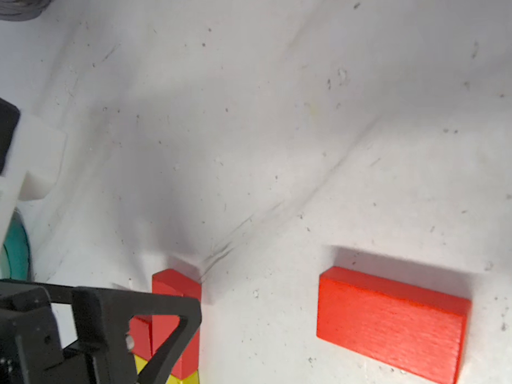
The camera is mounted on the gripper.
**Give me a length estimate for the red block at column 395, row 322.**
roughly 5.8 cm

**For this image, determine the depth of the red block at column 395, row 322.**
roughly 14.3 cm

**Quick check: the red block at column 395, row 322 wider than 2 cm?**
yes

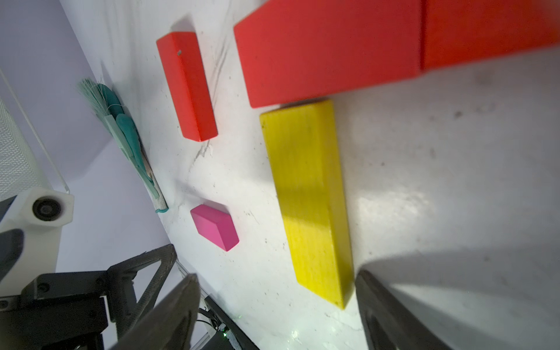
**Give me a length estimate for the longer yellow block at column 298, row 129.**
roughly 8.8 cm

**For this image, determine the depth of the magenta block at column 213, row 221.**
roughly 17.4 cm

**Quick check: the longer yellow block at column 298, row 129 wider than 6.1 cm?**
no

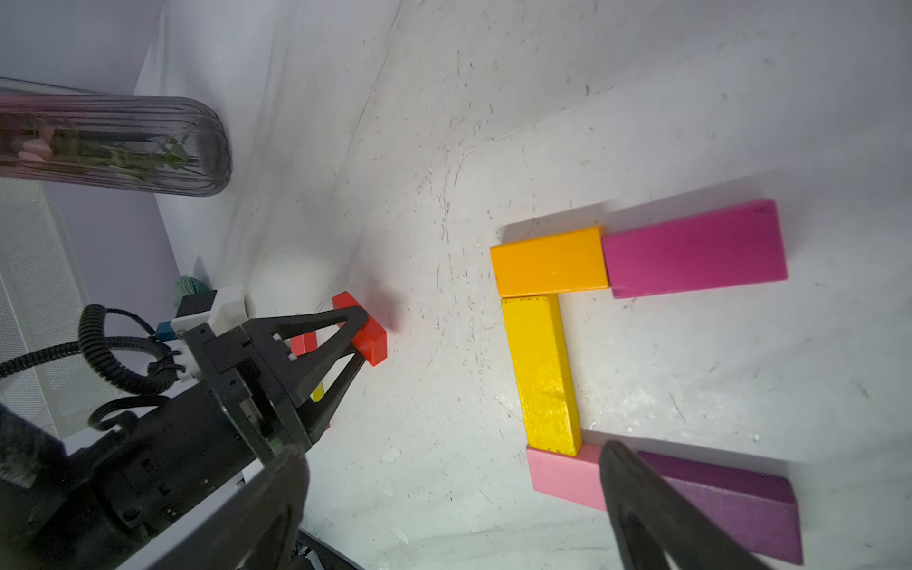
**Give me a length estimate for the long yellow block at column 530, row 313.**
roughly 9.0 cm

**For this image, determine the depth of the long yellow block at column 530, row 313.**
roughly 18.2 cm

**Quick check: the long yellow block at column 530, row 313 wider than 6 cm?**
no

